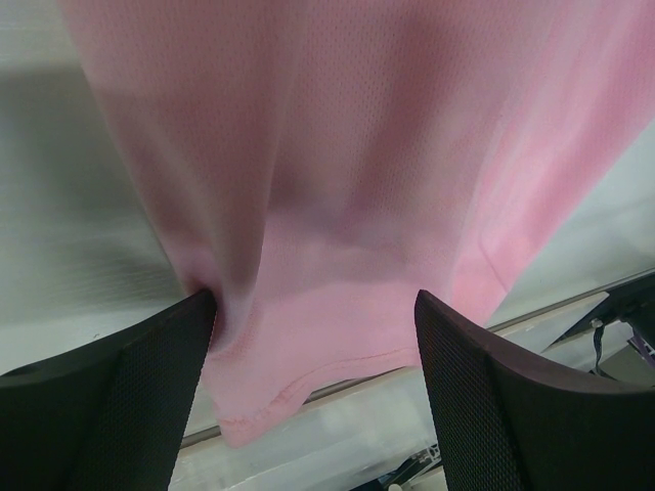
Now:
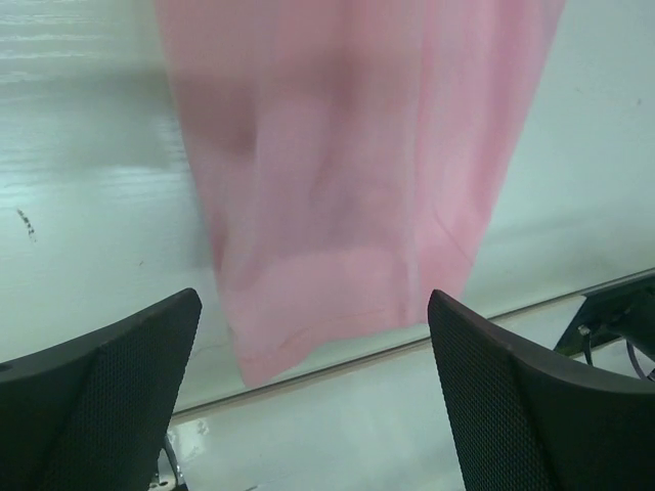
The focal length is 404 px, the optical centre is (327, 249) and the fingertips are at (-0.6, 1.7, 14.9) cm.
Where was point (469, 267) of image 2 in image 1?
[502, 293]
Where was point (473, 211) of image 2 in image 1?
[524, 235]
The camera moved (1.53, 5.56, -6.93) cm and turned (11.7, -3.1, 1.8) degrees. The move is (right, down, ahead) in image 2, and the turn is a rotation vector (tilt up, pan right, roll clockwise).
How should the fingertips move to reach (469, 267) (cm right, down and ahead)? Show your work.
Same point in image 1: (502, 293)
Lens distortion: small
With the camera's turn undone = (502, 293) rotated by (-11.7, 3.1, -1.8) degrees = (540, 376)
Shift in y = 376 - 267 = 109 px
Pixels from centre = 376 - 249 = 127 px
Depth = (focal length · move down - pixels from centre · move ahead) / shift = (404 · 5.56 - 127 · (-6.93)) / 109 = (2246.24 - (-880.11)) / 109 = 3126.35 / 109 = 28.7 cm
Right of the camera = (x - centre x) · depth / focal length = (469 - 327) · 28.7 / 404 = 10.1 cm
Down from the camera = (y - centre y) · depth / focal length = (267 - 249) · 28.7 / 404 = 1.3 cm
Offset = (right, down, depth) - fingertips = (10.1, 1.3, 28.7) - (-0.6, 1.7, 14.9) = (10.7, -0.4, 13.8) cm
Between the fingers? no
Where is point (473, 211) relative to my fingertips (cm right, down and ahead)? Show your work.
Same point in image 1: (524, 235)
Lens distortion: small
With the camera's turn undone = (524, 235) rotated by (-11.7, 3.1, -1.8) degrees = (555, 312)
Shift in y = 312 - 211 = 101 px
Pixels from centre = 312 - 249 = 63 px
Depth = (focal length · move down - pixels from centre · move ahead) / shift = (404 · 5.56 - 63 · (-6.93)) / 101 = (2246.24 - (-436.59)) / 101 = 2682.83 / 101 = 26.6 cm
Right of the camera = (x - centre x) · depth / focal length = (473 - 327) · 26.6 / 404 = 9.6 cm
Down from the camera = (y - centre y) · depth / focal length = (211 - 249) · 26.6 / 404 = -2.5 cm
Offset = (right, down, depth) - fingertips = (9.6, -2.5, 26.6) - (-0.6, 1.7, 14.9) = (10.2, -4.2, 11.7) cm
Between the fingers? no
